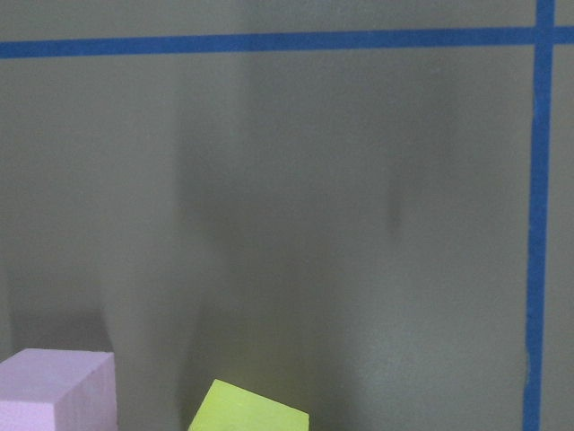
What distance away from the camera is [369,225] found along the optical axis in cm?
24.0

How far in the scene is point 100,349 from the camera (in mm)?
260

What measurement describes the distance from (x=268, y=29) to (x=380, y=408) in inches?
9.15

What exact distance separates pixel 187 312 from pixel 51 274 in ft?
0.294

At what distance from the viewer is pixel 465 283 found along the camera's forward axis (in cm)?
23.9

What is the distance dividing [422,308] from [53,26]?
275 mm

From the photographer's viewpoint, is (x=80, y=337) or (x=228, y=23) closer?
(x=228, y=23)

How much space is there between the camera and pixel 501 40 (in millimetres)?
225

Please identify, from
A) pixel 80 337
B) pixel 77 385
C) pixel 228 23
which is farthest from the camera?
pixel 80 337

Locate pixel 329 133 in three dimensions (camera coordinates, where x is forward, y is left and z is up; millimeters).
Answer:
(237, -24, 46)

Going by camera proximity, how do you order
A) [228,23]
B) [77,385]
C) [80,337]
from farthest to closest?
[80,337], [228,23], [77,385]

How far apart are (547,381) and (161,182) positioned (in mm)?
255

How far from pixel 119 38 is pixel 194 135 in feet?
0.234

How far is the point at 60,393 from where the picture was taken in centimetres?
20.5

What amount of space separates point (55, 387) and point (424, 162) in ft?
0.757

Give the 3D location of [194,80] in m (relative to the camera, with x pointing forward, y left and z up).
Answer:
(0.241, 0.054, 0.078)

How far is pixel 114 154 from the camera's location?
9.78 inches

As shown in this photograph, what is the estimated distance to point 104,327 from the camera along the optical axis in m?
0.258

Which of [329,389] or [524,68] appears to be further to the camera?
[329,389]

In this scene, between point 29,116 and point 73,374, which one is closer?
point 73,374

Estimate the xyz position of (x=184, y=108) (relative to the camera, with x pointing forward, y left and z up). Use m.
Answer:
(0.243, 0.060, 0.062)

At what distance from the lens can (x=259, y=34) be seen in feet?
0.773

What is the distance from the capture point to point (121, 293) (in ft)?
0.838
